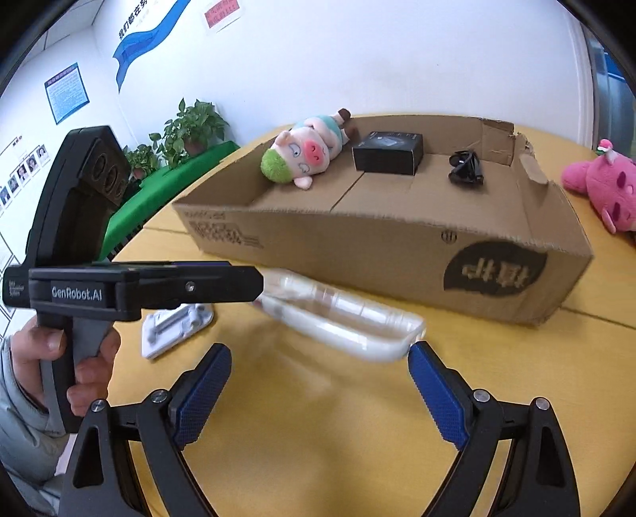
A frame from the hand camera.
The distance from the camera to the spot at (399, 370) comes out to sixteen centimetres.
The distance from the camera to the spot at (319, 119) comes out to thirty-six centimetres.
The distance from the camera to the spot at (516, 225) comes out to twenty-one centimetres.
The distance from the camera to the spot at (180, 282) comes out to nine centimetres.
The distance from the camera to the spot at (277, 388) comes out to seventeen centimetres.
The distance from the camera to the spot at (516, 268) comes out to eleven centimetres.
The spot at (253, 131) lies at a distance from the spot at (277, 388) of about one hundred twenty-seven centimetres.
